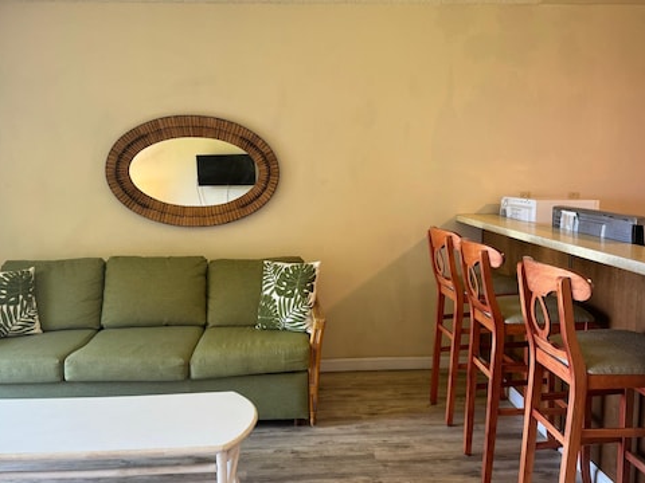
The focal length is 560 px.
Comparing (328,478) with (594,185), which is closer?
(328,478)

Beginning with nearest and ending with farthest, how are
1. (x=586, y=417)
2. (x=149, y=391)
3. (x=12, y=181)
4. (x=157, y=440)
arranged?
(x=157, y=440) → (x=586, y=417) → (x=149, y=391) → (x=12, y=181)

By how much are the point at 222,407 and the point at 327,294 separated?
168cm

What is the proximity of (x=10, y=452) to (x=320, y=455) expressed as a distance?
139cm

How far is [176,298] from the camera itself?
339cm

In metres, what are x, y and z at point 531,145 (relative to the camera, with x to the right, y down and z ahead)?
(1.42, -0.65, 3.84)

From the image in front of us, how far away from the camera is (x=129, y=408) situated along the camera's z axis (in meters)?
2.28

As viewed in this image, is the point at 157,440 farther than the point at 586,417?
No

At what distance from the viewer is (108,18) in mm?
3548

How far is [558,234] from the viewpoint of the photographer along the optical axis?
268 centimetres

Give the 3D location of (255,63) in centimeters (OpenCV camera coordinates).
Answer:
(-43, -116, 364)

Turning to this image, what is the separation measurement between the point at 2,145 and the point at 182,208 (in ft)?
3.99

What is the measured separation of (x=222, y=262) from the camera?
357cm

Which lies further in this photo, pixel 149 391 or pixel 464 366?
pixel 464 366

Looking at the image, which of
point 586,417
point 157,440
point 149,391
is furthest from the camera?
point 149,391

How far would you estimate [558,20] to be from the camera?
3.74m

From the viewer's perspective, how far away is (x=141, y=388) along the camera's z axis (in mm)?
2920

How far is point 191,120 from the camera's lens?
362cm

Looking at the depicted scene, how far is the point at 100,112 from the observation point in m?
3.61

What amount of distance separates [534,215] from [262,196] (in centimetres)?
169

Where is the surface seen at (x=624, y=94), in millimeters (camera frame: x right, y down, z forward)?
(2039, -995, 3826)

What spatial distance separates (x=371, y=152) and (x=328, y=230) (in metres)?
0.60

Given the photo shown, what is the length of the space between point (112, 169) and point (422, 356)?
2.45m
